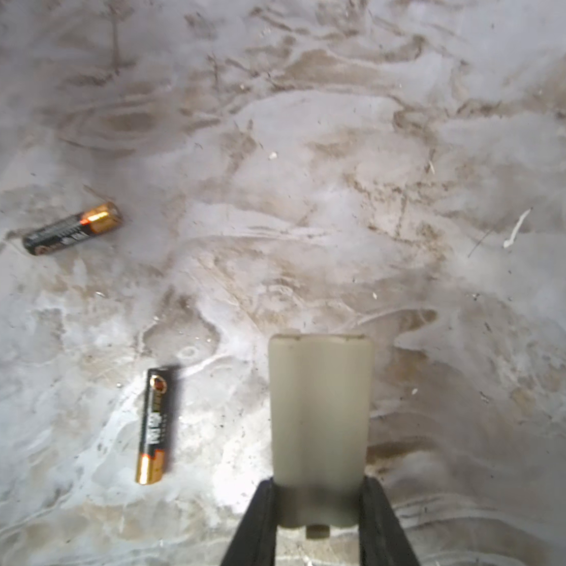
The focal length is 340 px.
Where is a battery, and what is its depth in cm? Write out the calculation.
Position in the image: (84, 225)
Edge pixels: (25, 248), (119, 211)
Size in the image = sqrt((119 - 25)^2 + (248 - 211)^2) = 101 px
Physical size: about 4.5 cm
Depth = focal length * physical size / size in the image = 340 * 4.5 / 101 = 15.1 cm
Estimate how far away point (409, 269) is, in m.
0.147
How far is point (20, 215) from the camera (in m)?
0.167
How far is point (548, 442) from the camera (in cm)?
13.5
